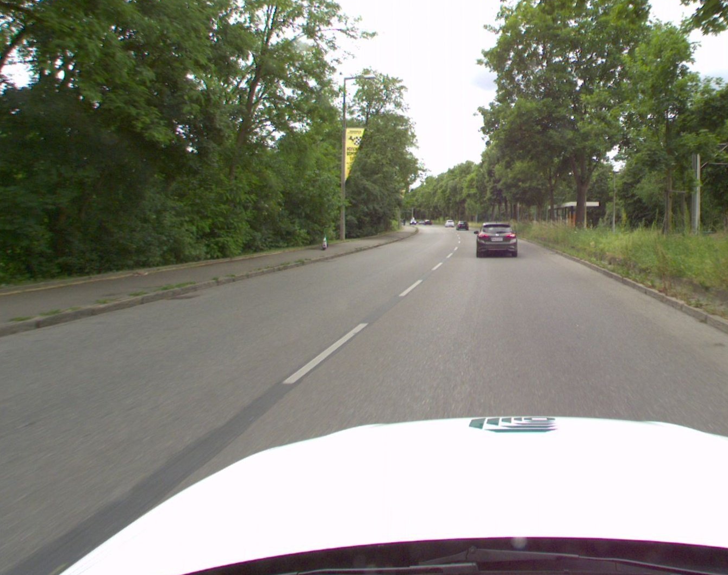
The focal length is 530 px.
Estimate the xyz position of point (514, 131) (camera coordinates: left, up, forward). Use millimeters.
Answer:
(-7666, 7845, 25500)

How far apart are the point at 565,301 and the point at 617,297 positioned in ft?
3.82

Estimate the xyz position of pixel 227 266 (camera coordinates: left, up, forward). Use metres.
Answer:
(4.00, 0.74, 18.38)

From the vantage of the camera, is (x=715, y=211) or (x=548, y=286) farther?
(x=715, y=211)

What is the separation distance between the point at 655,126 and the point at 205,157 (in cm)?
1311

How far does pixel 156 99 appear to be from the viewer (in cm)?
1456

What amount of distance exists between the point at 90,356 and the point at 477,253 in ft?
63.2

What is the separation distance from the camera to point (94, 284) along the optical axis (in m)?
13.9

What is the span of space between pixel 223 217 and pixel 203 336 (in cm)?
1315

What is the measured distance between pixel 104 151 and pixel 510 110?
17074 mm

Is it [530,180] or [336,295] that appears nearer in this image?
[336,295]

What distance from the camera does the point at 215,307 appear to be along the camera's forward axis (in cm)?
1104

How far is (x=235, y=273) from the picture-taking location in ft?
53.0

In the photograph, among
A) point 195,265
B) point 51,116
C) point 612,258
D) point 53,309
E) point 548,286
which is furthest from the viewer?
point 195,265

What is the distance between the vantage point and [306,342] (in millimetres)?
7394

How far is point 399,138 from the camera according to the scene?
1742 inches

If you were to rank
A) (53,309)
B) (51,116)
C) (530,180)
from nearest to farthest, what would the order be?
(53,309) < (51,116) < (530,180)

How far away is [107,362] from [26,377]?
0.69 meters

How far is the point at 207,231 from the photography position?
19.7 m

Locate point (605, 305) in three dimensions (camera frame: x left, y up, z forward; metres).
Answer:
(-4.25, -0.38, 8.73)

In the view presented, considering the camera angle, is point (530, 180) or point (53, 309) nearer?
point (53, 309)

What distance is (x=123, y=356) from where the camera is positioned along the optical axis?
24.3 ft

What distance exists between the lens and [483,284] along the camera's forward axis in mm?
12439
